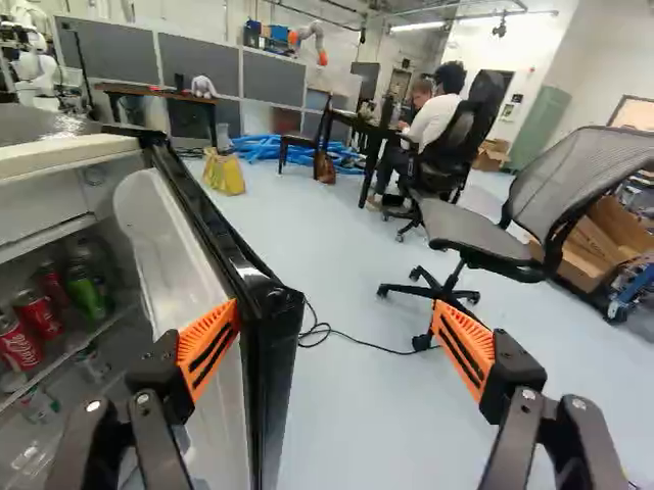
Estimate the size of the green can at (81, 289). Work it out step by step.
Physical size ≈ 12.7 cm
Edges: (69, 268), (100, 320)
Size in the image = √((100 − 69)² + (320 − 268)²) = 61 px
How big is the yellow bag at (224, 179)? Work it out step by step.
Physical size ≈ 33.9 cm
Edges: (224, 154), (224, 193)
Size in the image = 193 − 154 = 39 px
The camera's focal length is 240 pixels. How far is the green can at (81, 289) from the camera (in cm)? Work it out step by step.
Distance = focal length × physical size ÷ size in the image = 240 × 12.7 ÷ 61 = 50.0 cm
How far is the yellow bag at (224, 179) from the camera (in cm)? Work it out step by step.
Distance = focal length × physical size ÷ size in the image = 240 × 33.9 ÷ 39 = 208.6 cm
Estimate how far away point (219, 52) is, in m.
2.81
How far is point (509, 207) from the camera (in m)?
1.22
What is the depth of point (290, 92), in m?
3.44
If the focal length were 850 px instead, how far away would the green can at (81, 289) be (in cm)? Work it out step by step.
Distance = focal length × physical size ÷ size in the image = 850 × 12.7 ÷ 61 = 177.0 cm
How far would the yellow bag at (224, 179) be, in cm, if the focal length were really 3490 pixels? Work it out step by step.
Distance = focal length × physical size ÷ size in the image = 3490 × 33.9 ÷ 39 = 3033.6 cm
